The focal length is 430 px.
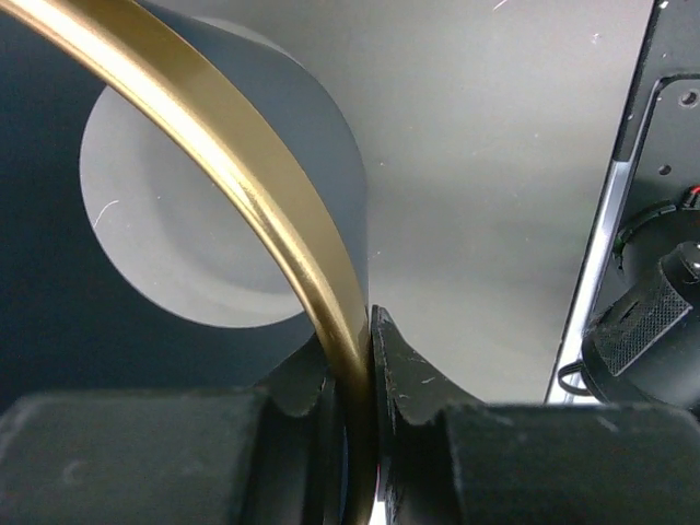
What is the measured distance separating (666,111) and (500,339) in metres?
0.202

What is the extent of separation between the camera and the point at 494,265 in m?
0.328

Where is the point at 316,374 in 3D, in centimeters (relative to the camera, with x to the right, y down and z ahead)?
(-0.8, 2.3, 8.8)

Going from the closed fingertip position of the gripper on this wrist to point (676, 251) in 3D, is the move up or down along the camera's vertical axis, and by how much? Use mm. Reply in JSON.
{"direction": "up", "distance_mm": 24}

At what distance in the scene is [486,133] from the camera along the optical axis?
28.1cm

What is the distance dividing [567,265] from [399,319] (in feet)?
0.483

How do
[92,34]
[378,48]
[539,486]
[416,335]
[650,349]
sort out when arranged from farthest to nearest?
1. [416,335]
2. [378,48]
3. [650,349]
4. [92,34]
5. [539,486]

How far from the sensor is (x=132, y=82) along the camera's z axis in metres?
0.068

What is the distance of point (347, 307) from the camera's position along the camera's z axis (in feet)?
0.294

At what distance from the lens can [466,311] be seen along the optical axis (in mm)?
359

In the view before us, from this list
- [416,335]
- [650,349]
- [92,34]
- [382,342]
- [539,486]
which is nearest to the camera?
[539,486]

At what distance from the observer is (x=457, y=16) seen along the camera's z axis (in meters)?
0.252

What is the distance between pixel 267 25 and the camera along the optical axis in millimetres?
292

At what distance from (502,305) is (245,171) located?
1.010 ft

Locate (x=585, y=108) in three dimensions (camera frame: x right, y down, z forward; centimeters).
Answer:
(13.8, -9.3, 25.5)

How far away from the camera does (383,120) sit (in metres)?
0.299

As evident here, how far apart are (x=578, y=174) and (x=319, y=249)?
0.249 m

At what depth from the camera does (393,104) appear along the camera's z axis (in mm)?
291

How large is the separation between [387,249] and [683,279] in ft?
0.694

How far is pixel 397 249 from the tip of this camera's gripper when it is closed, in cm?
20.6

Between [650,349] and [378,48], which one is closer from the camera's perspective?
[650,349]

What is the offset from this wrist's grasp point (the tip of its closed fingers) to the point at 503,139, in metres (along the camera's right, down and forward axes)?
(0.096, -0.100, 0.130)

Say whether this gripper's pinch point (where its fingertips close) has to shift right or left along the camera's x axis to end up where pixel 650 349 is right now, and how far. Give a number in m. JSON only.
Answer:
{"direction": "right", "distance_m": 0.124}

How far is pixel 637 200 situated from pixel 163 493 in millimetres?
309

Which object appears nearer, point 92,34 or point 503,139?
point 92,34

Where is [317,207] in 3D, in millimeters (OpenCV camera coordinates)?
(-8, -12, 92)

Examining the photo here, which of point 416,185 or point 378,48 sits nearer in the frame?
point 378,48
